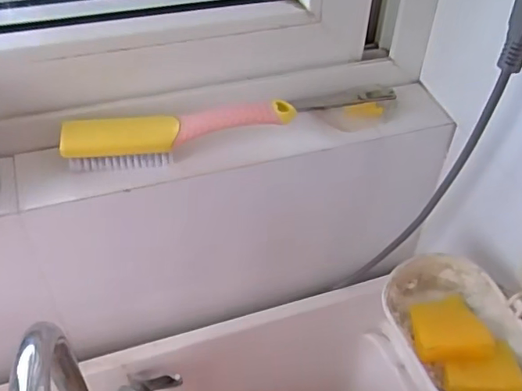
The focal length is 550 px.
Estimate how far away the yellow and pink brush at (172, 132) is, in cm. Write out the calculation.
Opposite edges: (59, 147), (287, 124)
True span across the line of sight ~ 18.1 cm
Apparent span = sqrt((287 - 59)**2 + (147 - 124)**2) = 229 px
Depth = focal length * true span / apparent span = 550 * 18.1 / 229 = 43.5 cm
